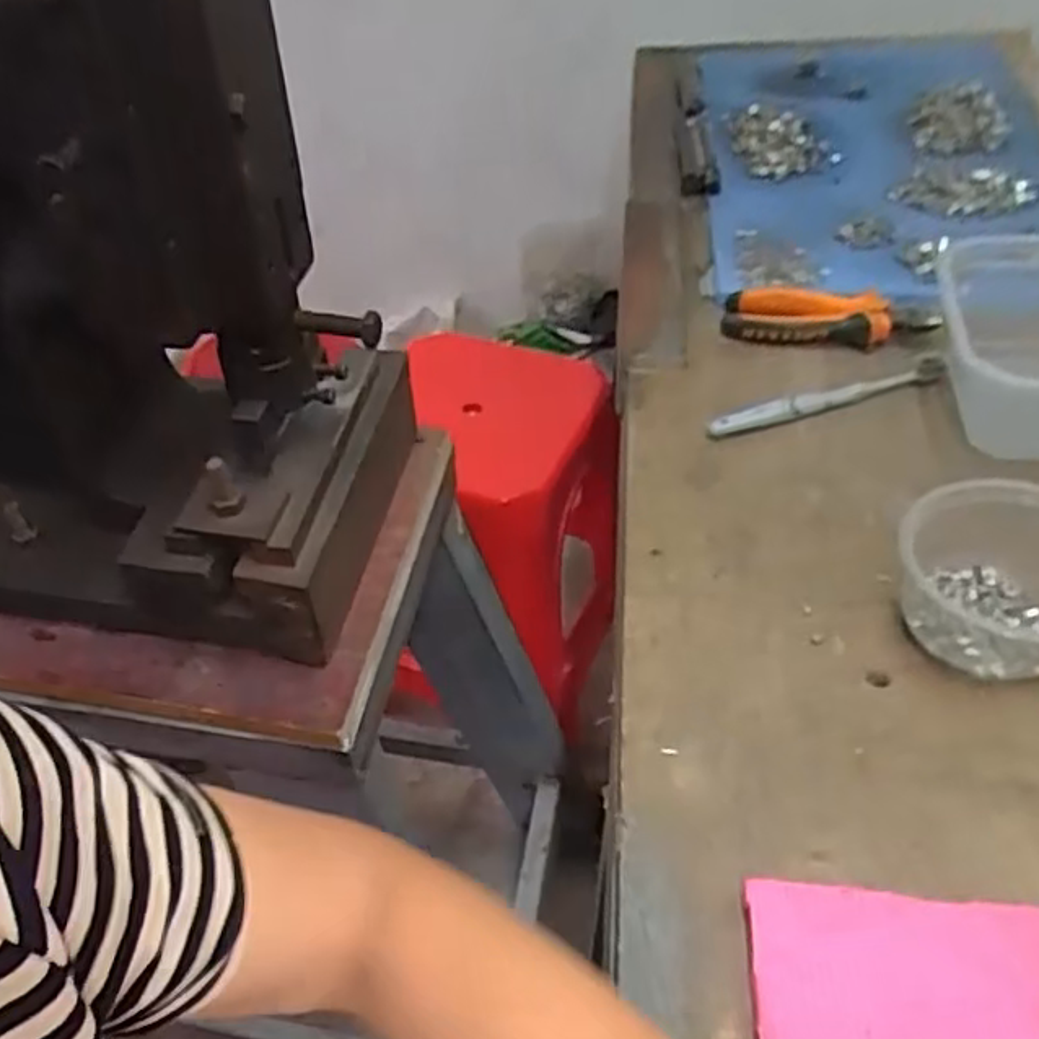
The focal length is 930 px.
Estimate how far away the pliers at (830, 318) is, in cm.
70.6
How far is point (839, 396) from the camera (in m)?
0.652
